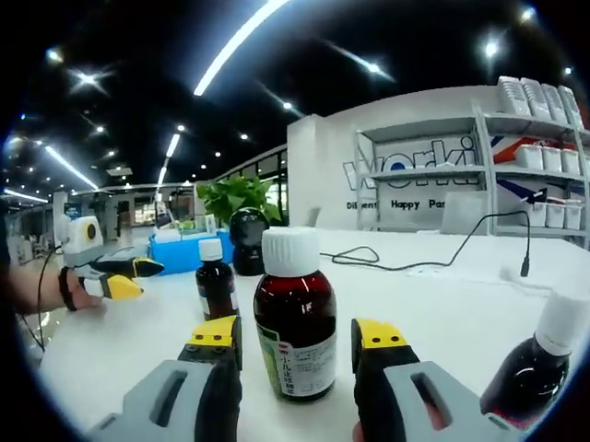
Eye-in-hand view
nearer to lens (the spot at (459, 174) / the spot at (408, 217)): spot at (459, 174)
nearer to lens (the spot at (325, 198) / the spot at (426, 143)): spot at (426, 143)
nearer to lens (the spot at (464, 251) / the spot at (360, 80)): spot at (464, 251)
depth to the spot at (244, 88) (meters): 2.3
